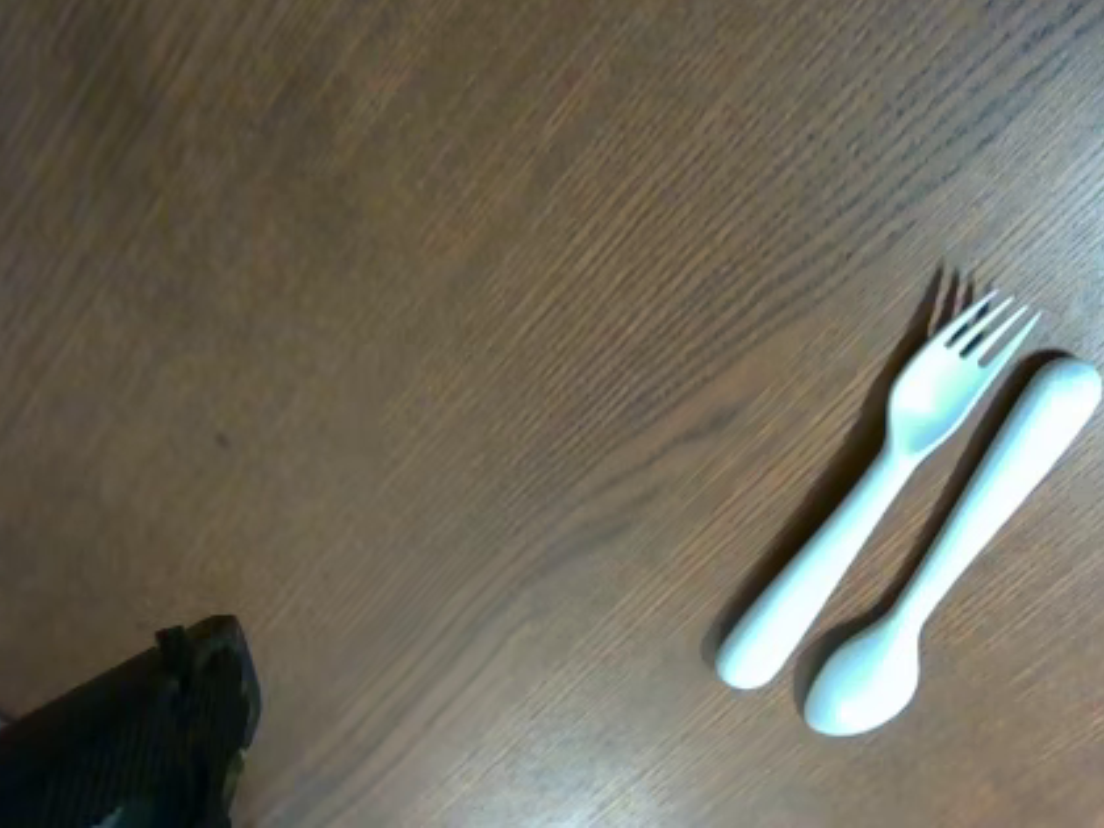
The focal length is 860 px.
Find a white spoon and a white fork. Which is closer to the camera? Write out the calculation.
White spoon: pixel (868, 674), depth ≈ 29.0 cm
White fork: pixel (944, 379), depth ≈ 25.4 cm
Depths: 25.4 < 29.0
Answer: white fork
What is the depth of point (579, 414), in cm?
26.5
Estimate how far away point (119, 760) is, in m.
0.073
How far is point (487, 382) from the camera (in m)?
0.261
